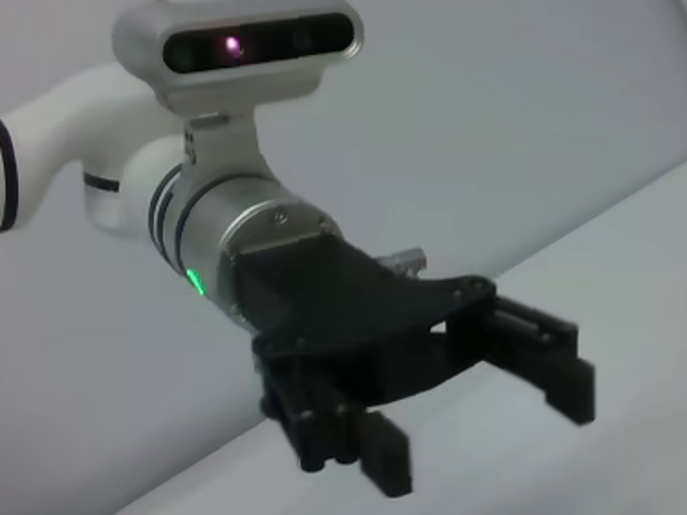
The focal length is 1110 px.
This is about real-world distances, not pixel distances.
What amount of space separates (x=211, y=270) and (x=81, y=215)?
14.89 inches

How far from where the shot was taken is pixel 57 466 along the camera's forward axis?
2.703 feet

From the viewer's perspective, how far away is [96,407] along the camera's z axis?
82.5 centimetres

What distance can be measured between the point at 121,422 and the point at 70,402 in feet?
0.130

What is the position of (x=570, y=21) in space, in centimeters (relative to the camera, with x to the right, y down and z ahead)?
(18.0, -18.8, 86.9)

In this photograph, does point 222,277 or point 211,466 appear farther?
point 211,466

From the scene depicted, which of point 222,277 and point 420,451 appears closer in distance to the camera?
point 222,277

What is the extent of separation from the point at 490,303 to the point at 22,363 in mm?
502

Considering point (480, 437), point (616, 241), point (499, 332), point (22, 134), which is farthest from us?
point (616, 241)

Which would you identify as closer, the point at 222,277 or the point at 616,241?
the point at 222,277

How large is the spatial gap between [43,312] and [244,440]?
17.3 cm

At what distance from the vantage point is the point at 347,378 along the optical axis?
373mm

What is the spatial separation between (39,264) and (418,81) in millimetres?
308

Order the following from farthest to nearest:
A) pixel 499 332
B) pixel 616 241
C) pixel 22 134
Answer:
pixel 616 241 → pixel 22 134 → pixel 499 332

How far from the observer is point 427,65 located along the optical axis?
2.786 ft

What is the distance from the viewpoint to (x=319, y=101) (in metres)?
0.837

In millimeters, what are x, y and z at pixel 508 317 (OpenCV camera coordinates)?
(58, 22, 390)

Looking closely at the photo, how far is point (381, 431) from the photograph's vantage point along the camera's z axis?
343 millimetres

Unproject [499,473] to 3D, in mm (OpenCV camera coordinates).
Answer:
(83, 116, 589)

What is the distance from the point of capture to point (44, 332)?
2.648 ft

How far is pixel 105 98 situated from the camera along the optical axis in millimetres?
517

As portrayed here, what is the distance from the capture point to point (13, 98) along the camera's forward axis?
78.3 cm

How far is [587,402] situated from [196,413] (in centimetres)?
51.9
